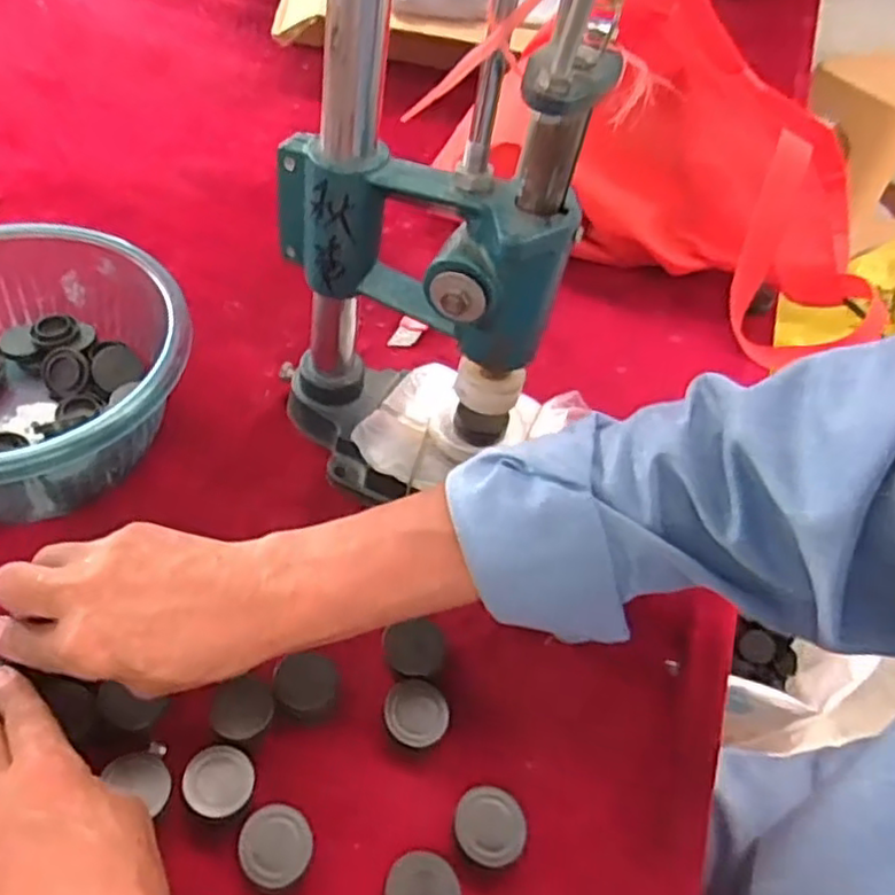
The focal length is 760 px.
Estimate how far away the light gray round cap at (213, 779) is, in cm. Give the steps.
Edges: (218, 744), (218, 823)
Real size ≈ 3.7 cm
Size in the image = 823 − 744 = 79 px
Depth = focal length × real size / size in the image = 760 × 3.7 / 79 = 35.6 cm
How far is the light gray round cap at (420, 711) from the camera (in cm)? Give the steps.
Edges: (416, 679), (416, 751)
Real size ≈ 3.7 cm
Size in the image = 751 − 679 = 72 px
Depth = focal length × real size / size in the image = 760 × 3.7 / 72 = 39.1 cm
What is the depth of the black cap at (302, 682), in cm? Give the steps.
Edges: (271, 685), (341, 685)
Real size ≈ 3.6 cm
Size in the image = 341 − 271 = 70 px
Depth = focal length × real size / size in the image = 760 × 3.6 / 70 = 39.1 cm
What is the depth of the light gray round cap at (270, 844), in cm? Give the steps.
Edges: (275, 803), (275, 894)
Real size ≈ 4.2 cm
Size in the image = 894 − 803 = 91 px
Depth = focal length × real size / size in the image = 760 × 4.2 / 91 = 35.1 cm
